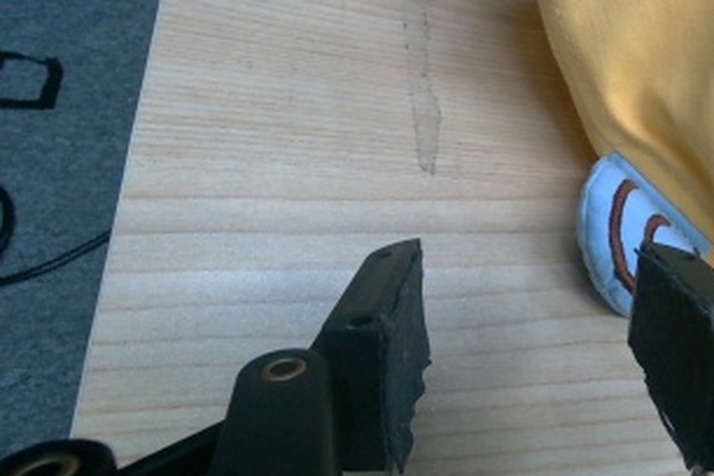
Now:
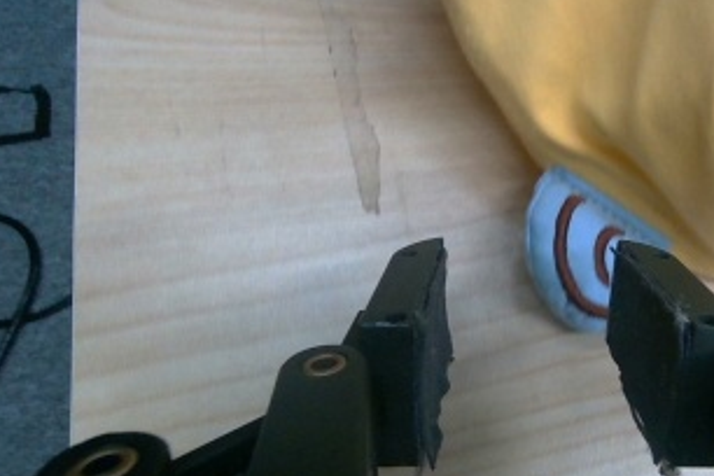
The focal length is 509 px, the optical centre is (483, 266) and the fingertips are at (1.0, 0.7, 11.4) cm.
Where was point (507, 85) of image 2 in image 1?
[585, 65]
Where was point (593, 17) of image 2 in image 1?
[678, 14]
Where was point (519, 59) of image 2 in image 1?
[601, 42]
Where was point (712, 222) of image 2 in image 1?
out of view
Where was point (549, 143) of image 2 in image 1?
[614, 127]
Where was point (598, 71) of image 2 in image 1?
[673, 64]
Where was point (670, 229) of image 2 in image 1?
[711, 229]
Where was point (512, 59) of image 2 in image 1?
[595, 41]
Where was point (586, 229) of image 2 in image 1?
[639, 212]
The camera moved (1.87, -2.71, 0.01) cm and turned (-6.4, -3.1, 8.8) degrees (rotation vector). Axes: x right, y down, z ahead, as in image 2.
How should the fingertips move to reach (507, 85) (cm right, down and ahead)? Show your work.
Same point in image 1: (585, 65)
Lens distortion: small
Corrected for the turn = (585, 65) rotated by (6.4, 3.1, -8.8) degrees = (582, -23)
Disparity in y = -23 - 85 = -108 px
Pixels from centre = -23 - 266 = -289 px
Depth = (focal length * move down - pixels from centre * move ahead) / disparity = (509 * (-2.71) - (-289) * 0.01) / (-108) = (-1379.39 - (-2.89)) / (-108) = -1376.5 / (-108) = 12.7 cm
Right of the camera = (x - centre x) * depth / focal length = (507 - 483) * 12.7 / 509 = 0.6 cm
Down from the camera = (y - centre y) * depth / focal length = (85 - 266) * 12.7 / 509 = -4.5 cm
Offset = (right, down, depth) - fingertips = (0.6, -4.5, 12.7) - (1.0, 0.7, 11.4) = (-0.4, -5.2, 1.3) cm
Between the fingers? no
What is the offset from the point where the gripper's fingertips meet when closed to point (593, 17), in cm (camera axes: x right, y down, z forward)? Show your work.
Same point in image 1: (678, 14)
Lens distortion: small
Corrected for the turn = (678, 14) rotated by (6.4, 3.1, -8.8) degrees = (675, -100)
Disparity in y = -100 - 17 = -117 px
Pixels from centre = -100 - 266 = -366 px
Depth = (focal length * move down - pixels from centre * move ahead) / disparity = (509 * (-2.71) - (-366) * 0.01) / (-117) = (-1379.39 - (-3.66)) / (-117) = -1375.73 / (-117) = 11.8 cm
Right of the camera = (x - centre x) * depth / focal length = (593 - 483) * 11.8 / 509 = 2.6 cm
Down from the camera = (y - centre y) * depth / focal length = (17 - 266) * 11.8 / 509 = -5.8 cm
Offset = (right, down, depth) - fingertips = (2.6, -5.8, 11.8) - (1.0, 0.7, 11.4) = (1.6, -6.5, 0.4) cm
Between the fingers? no
